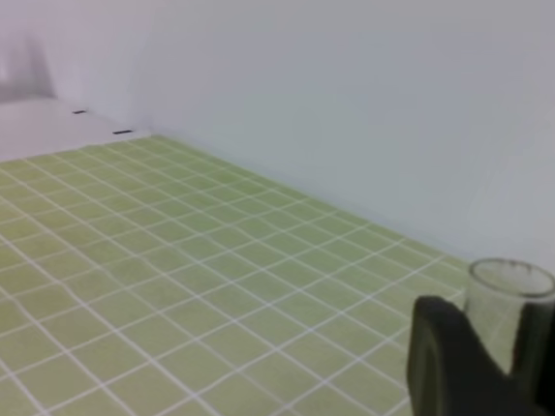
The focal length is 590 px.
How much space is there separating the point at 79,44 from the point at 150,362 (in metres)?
0.788

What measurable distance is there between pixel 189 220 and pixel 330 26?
0.266 meters

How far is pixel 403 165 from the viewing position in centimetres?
64.0

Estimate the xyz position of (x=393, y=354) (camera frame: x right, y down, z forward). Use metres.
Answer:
(0.087, 0.110, 0.443)

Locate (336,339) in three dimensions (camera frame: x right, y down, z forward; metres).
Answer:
(0.046, 0.101, 0.454)

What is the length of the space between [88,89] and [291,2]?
19.83 inches

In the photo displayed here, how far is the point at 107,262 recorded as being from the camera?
53.1cm

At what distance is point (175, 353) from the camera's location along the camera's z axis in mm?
418

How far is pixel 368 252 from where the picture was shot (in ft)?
1.975

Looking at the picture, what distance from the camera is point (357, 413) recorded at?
1.246ft

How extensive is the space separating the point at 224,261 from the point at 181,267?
41 mm

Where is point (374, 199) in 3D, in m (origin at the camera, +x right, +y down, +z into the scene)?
(0.111, -0.009, 0.677)

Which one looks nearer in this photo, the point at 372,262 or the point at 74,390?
the point at 74,390

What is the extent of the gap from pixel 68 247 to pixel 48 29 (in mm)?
702

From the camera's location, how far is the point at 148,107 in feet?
3.082

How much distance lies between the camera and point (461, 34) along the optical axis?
1.847 ft

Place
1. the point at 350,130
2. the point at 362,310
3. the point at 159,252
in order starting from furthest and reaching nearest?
the point at 350,130, the point at 159,252, the point at 362,310

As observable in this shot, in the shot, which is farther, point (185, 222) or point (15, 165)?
point (15, 165)

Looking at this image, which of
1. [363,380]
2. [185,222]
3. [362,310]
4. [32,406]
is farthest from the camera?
[185,222]

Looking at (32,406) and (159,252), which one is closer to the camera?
(32,406)

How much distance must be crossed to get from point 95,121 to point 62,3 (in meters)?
0.229

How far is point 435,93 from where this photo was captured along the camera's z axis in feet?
1.954

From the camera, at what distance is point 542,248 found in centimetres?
55.8
